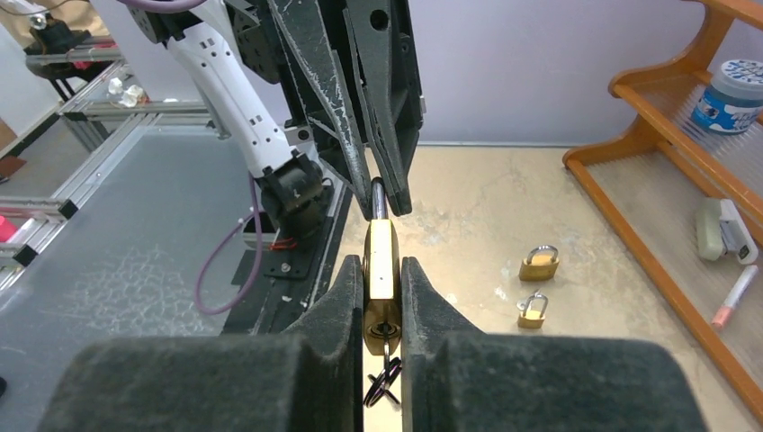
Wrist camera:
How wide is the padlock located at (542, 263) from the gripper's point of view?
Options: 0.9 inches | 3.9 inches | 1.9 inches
1.9 inches

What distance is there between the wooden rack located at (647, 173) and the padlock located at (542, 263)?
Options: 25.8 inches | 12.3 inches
12.3 inches

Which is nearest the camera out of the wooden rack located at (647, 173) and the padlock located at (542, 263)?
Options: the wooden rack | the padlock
the padlock

